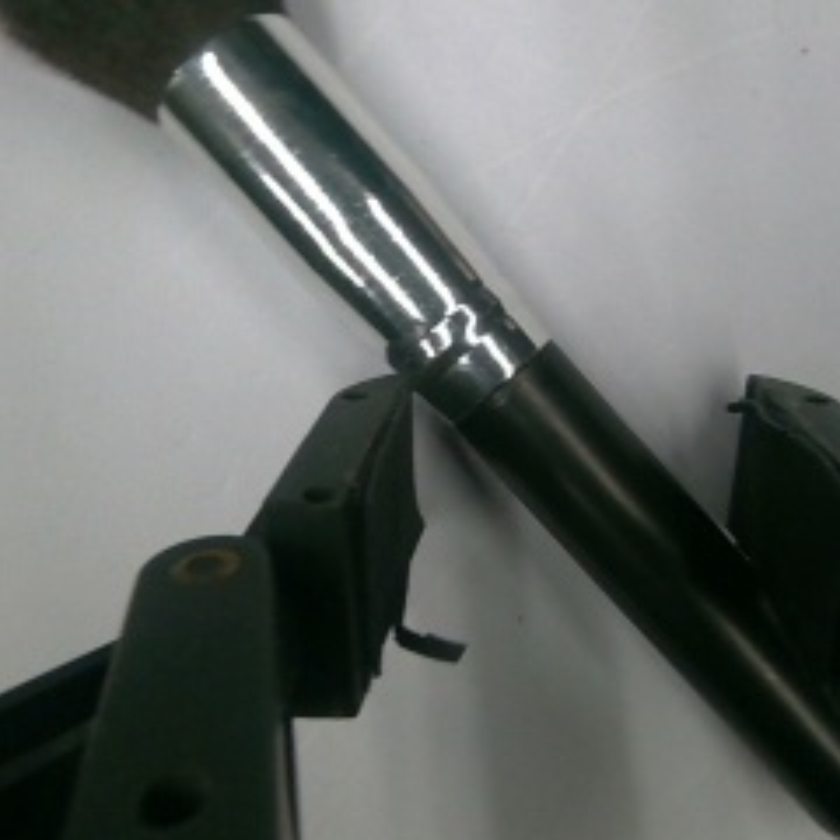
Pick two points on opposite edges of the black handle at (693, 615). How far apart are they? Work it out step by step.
Physical span ≈ 1.4 cm
Edges: (659, 647), (747, 567)
Span in the image = √((747 − 659)² + (647 − 567)²) = 119 px
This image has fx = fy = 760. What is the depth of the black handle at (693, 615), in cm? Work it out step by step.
Distance = focal length × physical span / span in the image = 760 × 1.4 / 119 = 8.9 cm
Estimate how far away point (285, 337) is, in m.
0.103
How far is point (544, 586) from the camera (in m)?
0.108
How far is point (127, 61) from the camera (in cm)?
8.9
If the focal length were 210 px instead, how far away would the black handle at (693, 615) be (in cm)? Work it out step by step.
Distance = focal length × physical span / span in the image = 210 × 1.4 / 119 = 2.5 cm
